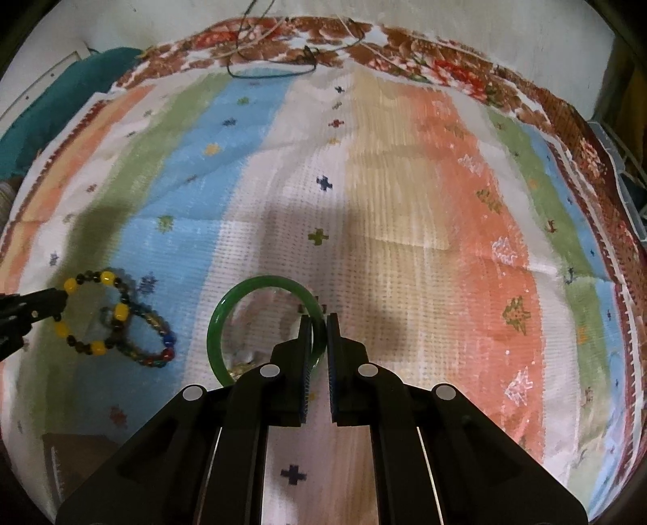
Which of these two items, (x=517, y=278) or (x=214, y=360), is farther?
(x=517, y=278)

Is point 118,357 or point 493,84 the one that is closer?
point 118,357

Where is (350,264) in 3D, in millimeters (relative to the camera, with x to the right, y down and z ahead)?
(21, 1, 184)

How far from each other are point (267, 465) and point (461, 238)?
23.8 centimetres

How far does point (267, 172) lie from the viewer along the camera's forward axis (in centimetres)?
22.1

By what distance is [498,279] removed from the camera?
0.188 metres

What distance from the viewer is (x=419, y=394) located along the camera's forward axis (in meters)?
0.070

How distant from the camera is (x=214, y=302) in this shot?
0.544ft

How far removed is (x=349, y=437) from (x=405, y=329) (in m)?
0.083

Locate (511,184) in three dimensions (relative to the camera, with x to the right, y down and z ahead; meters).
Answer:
(0.267, -0.112, 0.264)

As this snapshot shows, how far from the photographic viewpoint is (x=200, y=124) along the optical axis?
271mm

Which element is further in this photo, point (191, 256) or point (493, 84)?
point (493, 84)

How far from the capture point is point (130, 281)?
0.169 meters

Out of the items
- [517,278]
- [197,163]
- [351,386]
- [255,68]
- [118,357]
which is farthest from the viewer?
[255,68]

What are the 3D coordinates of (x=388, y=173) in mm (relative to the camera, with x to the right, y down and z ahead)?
(66, -91, 234)

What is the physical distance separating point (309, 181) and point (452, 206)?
0.143 meters

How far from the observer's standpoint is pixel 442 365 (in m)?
0.153

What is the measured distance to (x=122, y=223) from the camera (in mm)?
195

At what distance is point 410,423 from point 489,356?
15.3cm

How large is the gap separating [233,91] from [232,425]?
17.34 inches

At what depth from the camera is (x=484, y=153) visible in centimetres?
28.7

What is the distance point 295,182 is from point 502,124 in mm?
470

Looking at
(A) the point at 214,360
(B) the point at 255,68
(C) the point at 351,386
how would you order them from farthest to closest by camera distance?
(B) the point at 255,68 → (A) the point at 214,360 → (C) the point at 351,386
